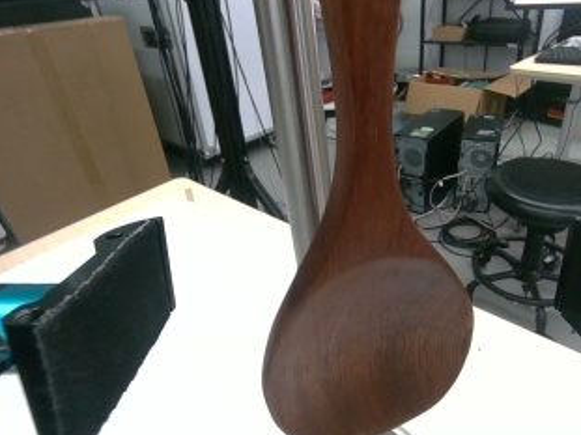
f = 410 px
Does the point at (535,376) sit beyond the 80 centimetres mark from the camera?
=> No.
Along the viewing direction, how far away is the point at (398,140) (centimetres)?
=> About 171.5 centimetres.
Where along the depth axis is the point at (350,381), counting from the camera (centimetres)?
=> About 13.1 centimetres.
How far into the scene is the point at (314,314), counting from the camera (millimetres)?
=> About 117 millimetres.
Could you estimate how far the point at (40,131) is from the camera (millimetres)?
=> About 1782 millimetres.
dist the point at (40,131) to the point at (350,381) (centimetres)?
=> About 201.2 centimetres.
